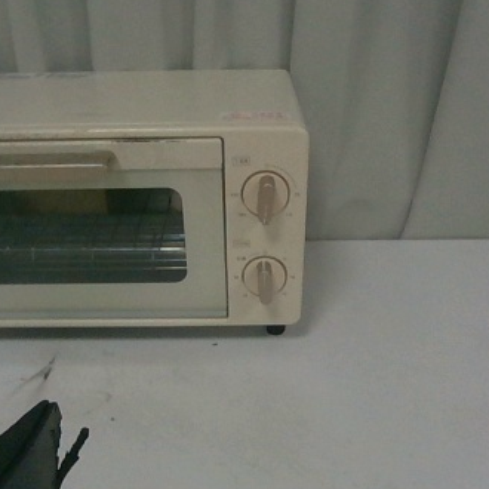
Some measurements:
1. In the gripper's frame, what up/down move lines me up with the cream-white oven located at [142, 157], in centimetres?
7.2 centimeters down
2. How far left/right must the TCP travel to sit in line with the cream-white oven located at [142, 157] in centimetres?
7.0 centimeters left
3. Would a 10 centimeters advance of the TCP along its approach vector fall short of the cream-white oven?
yep
